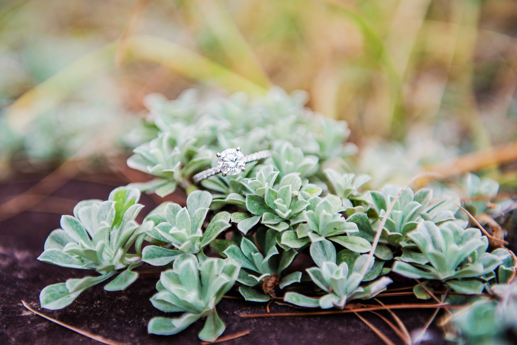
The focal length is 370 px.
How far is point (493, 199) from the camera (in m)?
0.101
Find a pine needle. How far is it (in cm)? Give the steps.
Pixel: (352, 311)
Edge pixels: (239, 315), (459, 306)
Apparent size = sqrt((459 - 239)^2 + (315 - 306)^2) = 220 px
Actual size: about 4.9 cm
Depth = focal length * actual size / apparent size = 370 * 4.9 / 220 = 8.2 cm
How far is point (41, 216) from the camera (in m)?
0.128
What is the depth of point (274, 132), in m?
0.103
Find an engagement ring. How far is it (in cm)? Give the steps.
Pixel: (230, 163)
Edge pixels: (192, 177), (267, 150)
Apparent size = sqrt((267 - 192)^2 + (177 - 150)^2) = 80 px
Actual size: about 2.0 cm
Depth = focal length * actual size / apparent size = 370 * 2.0 / 80 = 9.2 cm
